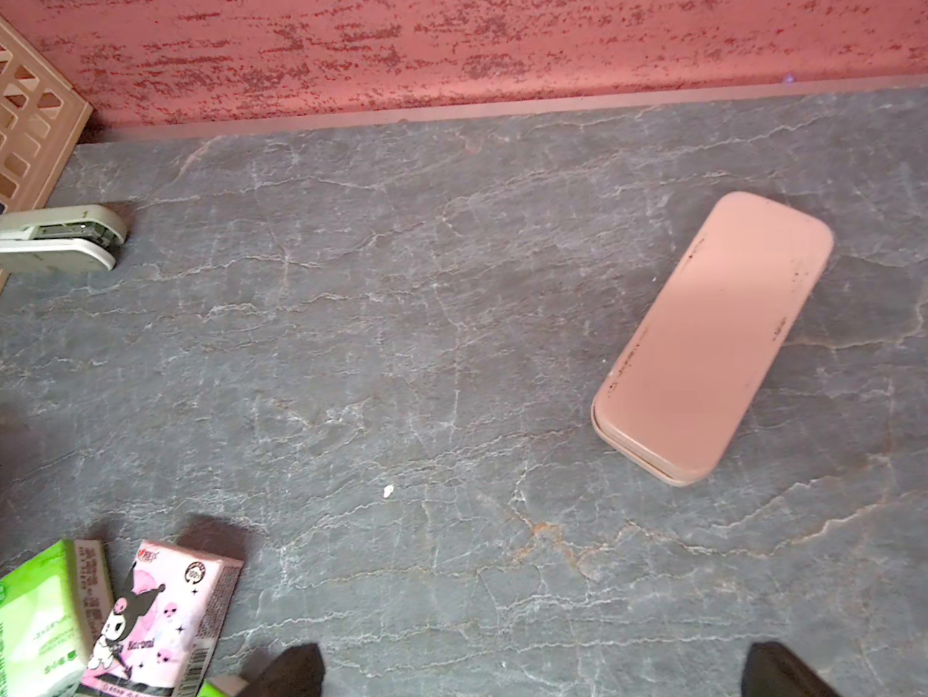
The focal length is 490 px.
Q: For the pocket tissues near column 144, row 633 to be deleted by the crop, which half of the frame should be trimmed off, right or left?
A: Left
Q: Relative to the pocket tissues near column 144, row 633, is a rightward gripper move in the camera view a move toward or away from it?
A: Away from
